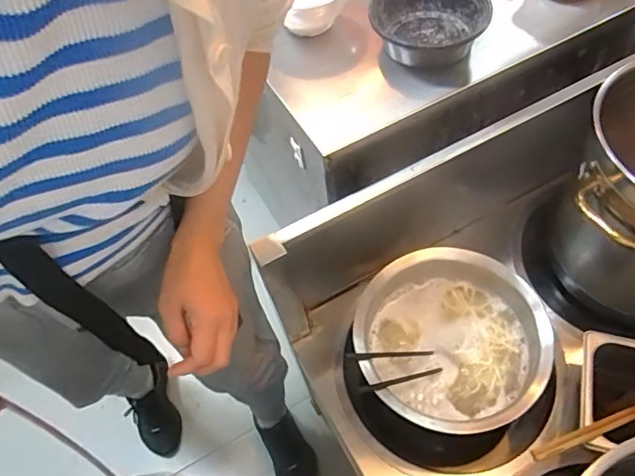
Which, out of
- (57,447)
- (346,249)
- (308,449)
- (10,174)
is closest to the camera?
(10,174)

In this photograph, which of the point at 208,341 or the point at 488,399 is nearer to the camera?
the point at 208,341

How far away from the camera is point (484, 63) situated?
0.866m

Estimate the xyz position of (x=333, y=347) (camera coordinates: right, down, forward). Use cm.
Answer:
(2.7, 17.7, 84.1)

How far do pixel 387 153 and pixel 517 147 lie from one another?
1.002 feet

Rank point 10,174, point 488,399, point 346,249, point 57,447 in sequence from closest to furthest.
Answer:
1. point 10,174
2. point 488,399
3. point 346,249
4. point 57,447

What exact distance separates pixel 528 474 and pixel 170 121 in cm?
71.9

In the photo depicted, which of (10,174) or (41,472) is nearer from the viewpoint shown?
(10,174)

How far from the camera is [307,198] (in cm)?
90.6

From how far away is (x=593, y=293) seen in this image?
810 mm

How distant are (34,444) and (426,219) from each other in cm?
113.4

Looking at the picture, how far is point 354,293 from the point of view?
34.03 inches

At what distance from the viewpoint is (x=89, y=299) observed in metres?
0.462

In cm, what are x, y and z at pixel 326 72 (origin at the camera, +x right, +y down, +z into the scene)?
(1.5, -25.1, 78.1)

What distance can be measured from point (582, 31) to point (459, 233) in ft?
1.251

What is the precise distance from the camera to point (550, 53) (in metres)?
0.805

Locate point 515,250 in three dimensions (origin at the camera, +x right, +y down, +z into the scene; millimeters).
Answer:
(363, 23, 933)

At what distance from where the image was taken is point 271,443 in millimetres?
1175

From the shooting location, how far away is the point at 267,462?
1.237 m

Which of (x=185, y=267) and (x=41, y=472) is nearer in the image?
(x=185, y=267)

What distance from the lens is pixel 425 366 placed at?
2.473 ft

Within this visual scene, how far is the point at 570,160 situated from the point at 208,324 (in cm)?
71.7

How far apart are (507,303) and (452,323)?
0.086 meters
